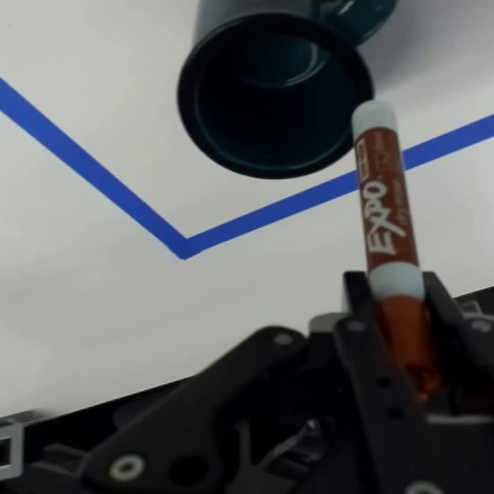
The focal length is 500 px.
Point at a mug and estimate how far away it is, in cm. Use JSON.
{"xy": [276, 81], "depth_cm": 34.3}
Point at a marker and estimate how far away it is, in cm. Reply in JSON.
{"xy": [390, 239], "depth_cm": 16.7}
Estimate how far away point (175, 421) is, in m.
0.093
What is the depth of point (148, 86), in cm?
35.6
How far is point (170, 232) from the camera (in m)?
0.481
